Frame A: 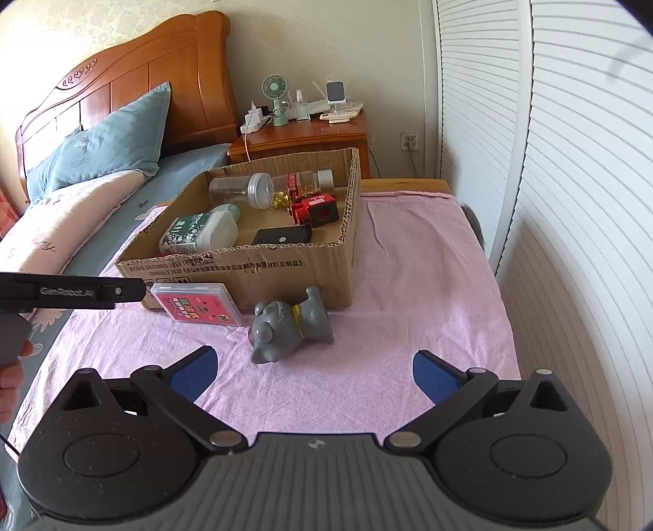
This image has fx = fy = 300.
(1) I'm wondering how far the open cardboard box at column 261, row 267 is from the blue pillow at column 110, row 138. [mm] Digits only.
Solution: 1130
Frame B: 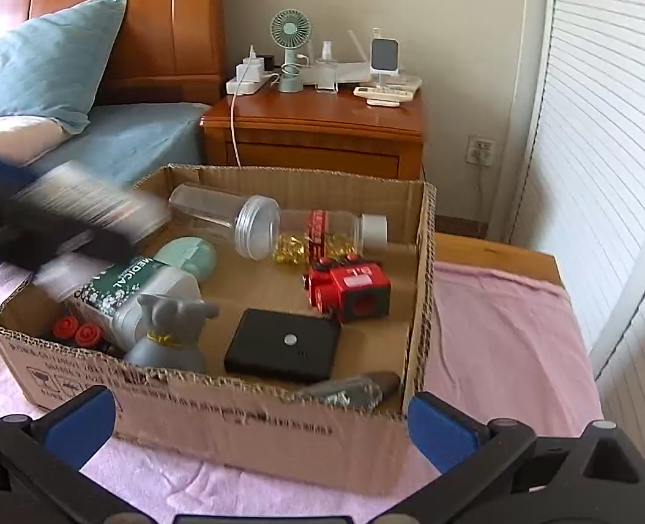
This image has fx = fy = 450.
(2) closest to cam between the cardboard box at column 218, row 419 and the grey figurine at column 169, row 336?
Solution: cardboard box
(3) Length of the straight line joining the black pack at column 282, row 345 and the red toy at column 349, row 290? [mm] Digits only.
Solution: 57
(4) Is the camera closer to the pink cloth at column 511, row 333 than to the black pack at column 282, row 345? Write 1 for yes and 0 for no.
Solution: 0
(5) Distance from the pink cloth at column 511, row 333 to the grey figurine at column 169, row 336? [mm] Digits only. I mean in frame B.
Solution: 255
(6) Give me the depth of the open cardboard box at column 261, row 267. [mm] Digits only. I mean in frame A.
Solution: 259
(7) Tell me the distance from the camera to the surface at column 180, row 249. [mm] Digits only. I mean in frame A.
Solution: 333
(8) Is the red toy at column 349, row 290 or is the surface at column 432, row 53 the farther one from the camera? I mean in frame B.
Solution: surface at column 432, row 53
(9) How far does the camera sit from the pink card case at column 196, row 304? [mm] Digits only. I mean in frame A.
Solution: 282
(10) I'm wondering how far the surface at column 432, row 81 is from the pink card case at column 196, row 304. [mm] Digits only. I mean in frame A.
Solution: 1267
